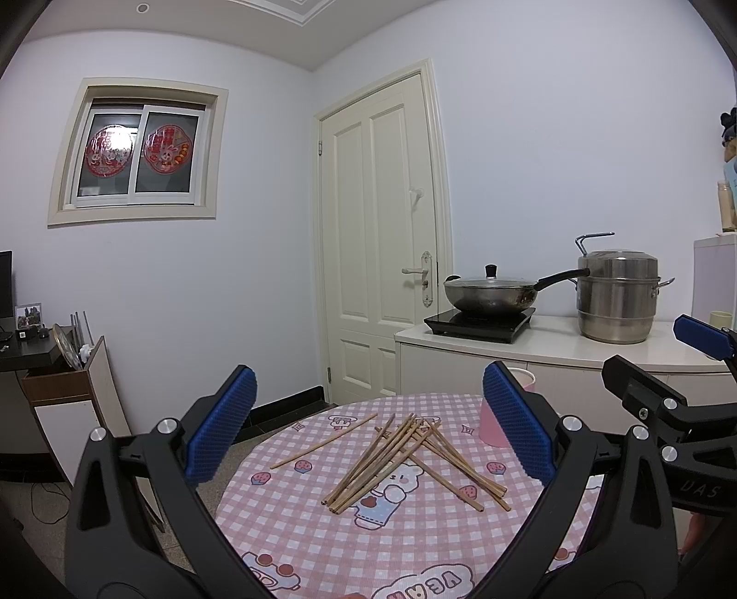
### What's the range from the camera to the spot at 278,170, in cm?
158.9 centimetres.

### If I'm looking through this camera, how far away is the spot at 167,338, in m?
1.139 metres.

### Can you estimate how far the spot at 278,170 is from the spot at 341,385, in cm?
143.9 centimetres.

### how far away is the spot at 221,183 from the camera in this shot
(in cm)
133.3 centimetres.

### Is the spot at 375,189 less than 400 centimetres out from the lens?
Yes.

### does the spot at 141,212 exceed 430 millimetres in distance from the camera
Yes.

